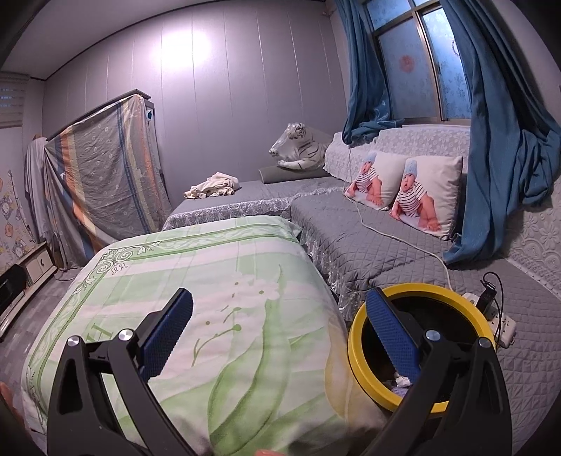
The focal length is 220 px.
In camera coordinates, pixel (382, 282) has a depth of 0.58m.
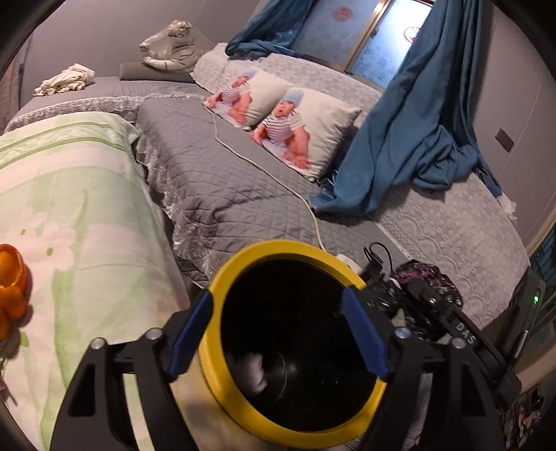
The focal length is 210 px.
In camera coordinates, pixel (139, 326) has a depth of 0.13m.
